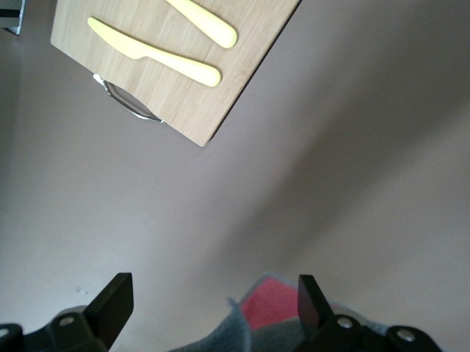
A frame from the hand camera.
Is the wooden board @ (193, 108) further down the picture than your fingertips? no
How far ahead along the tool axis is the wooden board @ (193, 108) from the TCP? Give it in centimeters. 21
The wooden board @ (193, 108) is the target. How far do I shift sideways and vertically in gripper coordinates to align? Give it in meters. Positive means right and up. [-0.04, 0.12]
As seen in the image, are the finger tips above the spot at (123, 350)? yes
